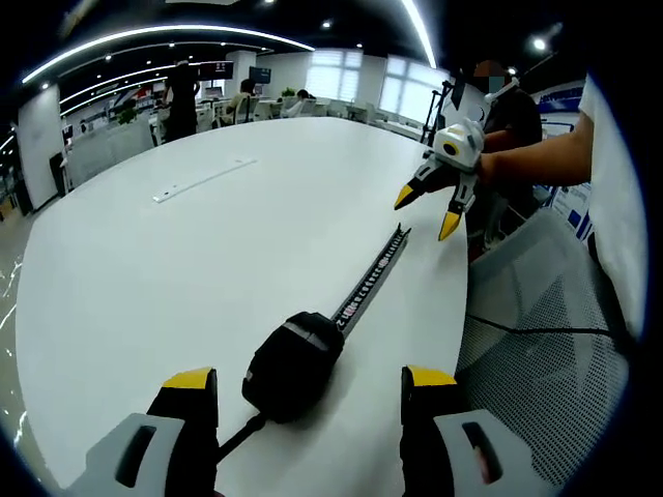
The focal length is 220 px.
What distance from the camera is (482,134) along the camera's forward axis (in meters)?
0.220

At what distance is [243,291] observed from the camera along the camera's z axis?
0.807 ft

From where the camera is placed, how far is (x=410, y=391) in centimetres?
7.8

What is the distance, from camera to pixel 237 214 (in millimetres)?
354

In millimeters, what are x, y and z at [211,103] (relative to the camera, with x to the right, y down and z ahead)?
(-1787, -2617, 2571)

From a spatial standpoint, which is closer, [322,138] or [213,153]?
[213,153]

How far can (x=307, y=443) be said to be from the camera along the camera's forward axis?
0.139m

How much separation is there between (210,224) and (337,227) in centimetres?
21.2

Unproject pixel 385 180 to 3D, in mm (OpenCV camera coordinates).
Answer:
(185, -232, 576)

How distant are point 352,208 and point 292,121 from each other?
1.102 meters

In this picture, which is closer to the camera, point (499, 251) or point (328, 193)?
point (499, 251)

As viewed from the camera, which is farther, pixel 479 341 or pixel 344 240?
pixel 344 240

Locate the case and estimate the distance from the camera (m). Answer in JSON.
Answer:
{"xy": [294, 362], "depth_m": 0.119}

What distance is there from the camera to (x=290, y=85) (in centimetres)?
438.6

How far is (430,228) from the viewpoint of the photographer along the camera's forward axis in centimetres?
42.2

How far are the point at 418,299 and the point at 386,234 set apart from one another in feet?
0.463

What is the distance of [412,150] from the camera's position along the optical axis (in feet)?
3.526

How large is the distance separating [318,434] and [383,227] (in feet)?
1.124
